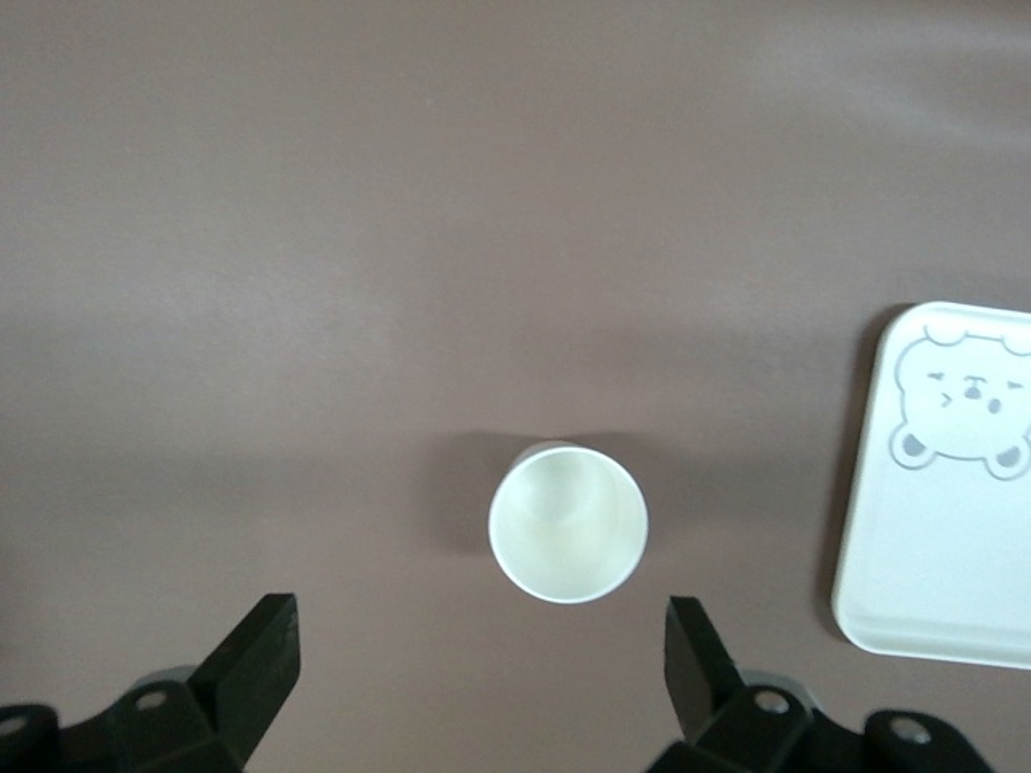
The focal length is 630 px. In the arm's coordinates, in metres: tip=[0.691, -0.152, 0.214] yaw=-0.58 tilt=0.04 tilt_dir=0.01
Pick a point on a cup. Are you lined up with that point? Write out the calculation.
Cup: pixel (567, 508)
Going straight down, the gripper lands at: (491, 472)
Error right in the image ~ 0.045 m
Error up in the image ~ -0.022 m
Image right, in the arm's axes = (cos(yaw), sin(yaw)) = (cos(-0.58), sin(-0.58)) = (0.836, -0.548)
Image up, in the arm's axes = (-sin(yaw), cos(yaw)) = (0.548, 0.836)
Move = error right * image right + error up * image up = 0.045 * (0.836, -0.548) + (-0.022) * (0.548, 0.836) = (0.026, -0.043) m
New position = tip + move = (0.691, -0.152) + (0.026, -0.043) = (0.717, -0.195) m
Distance to move = sqrt(0.026**2 + (-0.043)**2) = 0.050 m
Lined up (within 0.02 m)? 0.050 >= 0.02, so no
